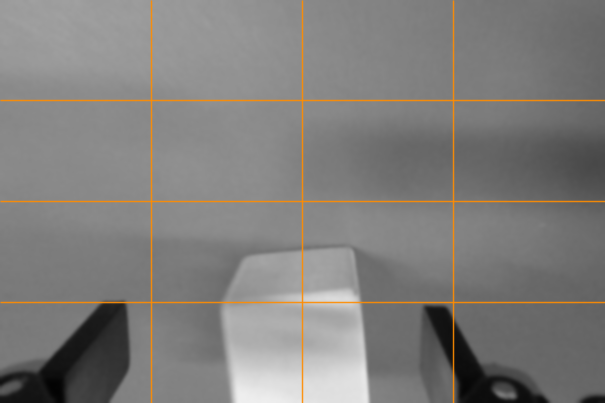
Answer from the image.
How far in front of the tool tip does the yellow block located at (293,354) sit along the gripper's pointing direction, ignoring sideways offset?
1.5 centimetres
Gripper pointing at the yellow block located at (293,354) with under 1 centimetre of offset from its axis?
no
